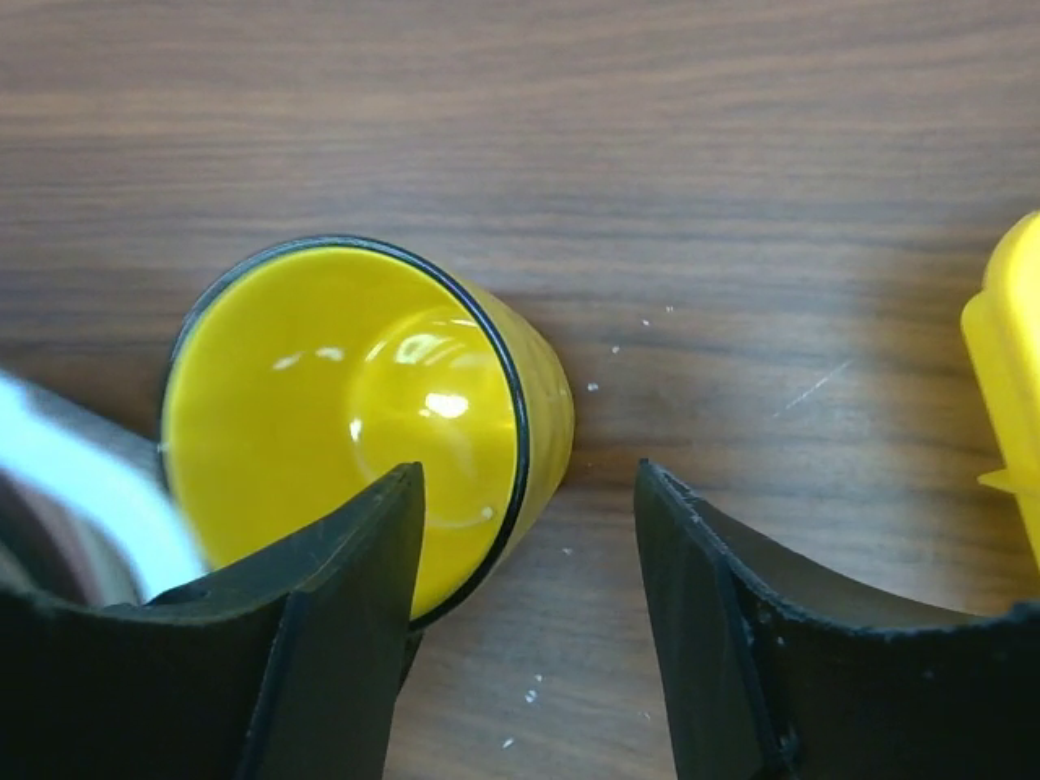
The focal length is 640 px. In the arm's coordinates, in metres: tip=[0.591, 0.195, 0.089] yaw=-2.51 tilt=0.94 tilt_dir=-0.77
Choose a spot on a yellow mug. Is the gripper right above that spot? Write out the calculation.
Yellow mug: pixel (333, 381)
Going straight down, the gripper lands at: (527, 476)
Gap right in the image ≈ -0.065 m
Gap up in the image ≈ 0.025 m
Image right, in the arm's axes = (cos(yaw), sin(yaw)) = (cos(-2.51), sin(-2.51)) = (-0.807, -0.590)
Image up, in the arm's axes = (-sin(yaw), cos(yaw)) = (0.590, -0.807)
Move = gap right * image right + gap up * image up = -0.065 * (-0.807, -0.590) + 0.025 * (0.590, -0.807) = (0.067, 0.018) m
Goal = tip + move = (0.591, 0.195) + (0.067, 0.018) = (0.658, 0.213) m
Length of the move = sqrt(0.067^2 + 0.018^2) = 0.069 m
Lined up (within 0.02 m)? 0.069 >= 0.02, so no
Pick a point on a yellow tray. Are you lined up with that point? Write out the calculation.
Yellow tray: pixel (1001, 316)
Going straight down, the gripper lands at: (527, 476)
Gap right in the image ≈ 0.101 m
Gap up in the image ≈ 0.035 m
Image right, in the arm's axes = (cos(yaw), sin(yaw)) = (cos(-2.51), sin(-2.51)) = (-0.807, -0.590)
Image up, in the arm's axes = (-sin(yaw), cos(yaw)) = (0.590, -0.807)
Move = gap right * image right + gap up * image up = 0.101 * (-0.807, -0.590) + 0.035 * (0.590, -0.807) = (-0.061, -0.088) m
Goal = tip + move = (0.591, 0.195) + (-0.061, -0.088) = (0.530, 0.107) m
Length of the move = sqrt((-0.061)^2 + (-0.088)^2) = 0.107 m
Lined up (within 0.02 m)? 0.107 >= 0.02, so no
